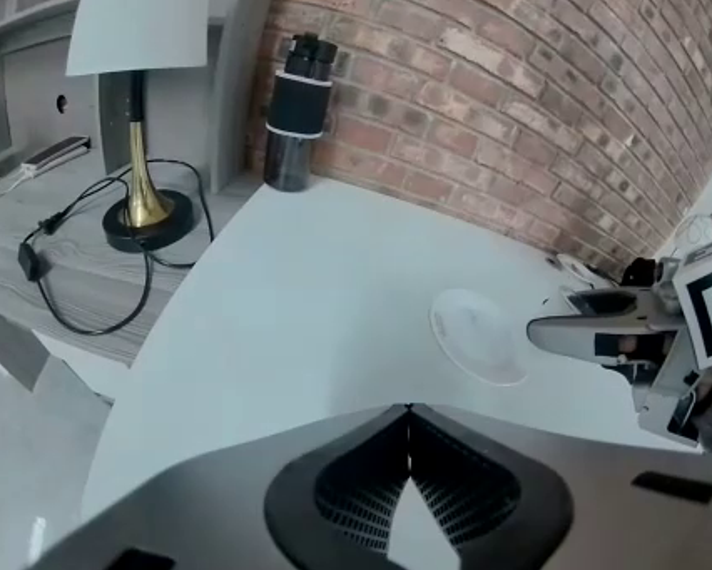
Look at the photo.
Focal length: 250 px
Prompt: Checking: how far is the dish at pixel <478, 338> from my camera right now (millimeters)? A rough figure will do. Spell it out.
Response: Two hundred eighty-one millimetres.

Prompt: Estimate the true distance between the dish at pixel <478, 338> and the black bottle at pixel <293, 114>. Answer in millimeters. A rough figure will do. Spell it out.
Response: Four hundred eight millimetres.

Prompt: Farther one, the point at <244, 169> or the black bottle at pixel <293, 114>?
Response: The point at <244, 169>.

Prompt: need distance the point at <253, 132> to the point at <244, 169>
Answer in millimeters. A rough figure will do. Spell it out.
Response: Seventy-eight millimetres.

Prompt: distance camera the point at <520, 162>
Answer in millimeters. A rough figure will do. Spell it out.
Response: Four hundred fifty-seven millimetres.

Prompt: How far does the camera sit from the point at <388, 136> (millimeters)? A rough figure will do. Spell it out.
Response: Four hundred fifty-nine millimetres.

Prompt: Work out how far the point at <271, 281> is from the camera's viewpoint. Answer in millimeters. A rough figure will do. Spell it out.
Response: Two hundred eighty-one millimetres.

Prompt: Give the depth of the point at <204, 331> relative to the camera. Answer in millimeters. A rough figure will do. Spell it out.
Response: Two hundred nineteen millimetres.

